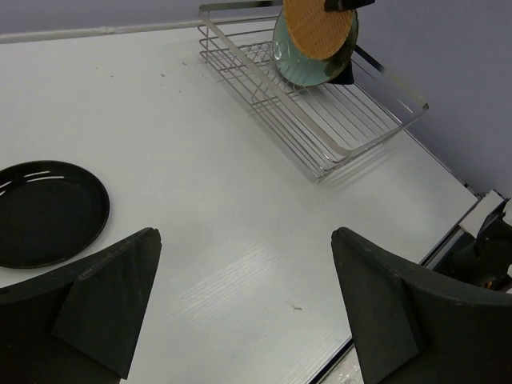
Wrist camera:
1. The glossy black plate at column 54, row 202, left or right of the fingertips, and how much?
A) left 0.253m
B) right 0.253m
A)
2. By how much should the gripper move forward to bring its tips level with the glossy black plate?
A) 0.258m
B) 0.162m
B)
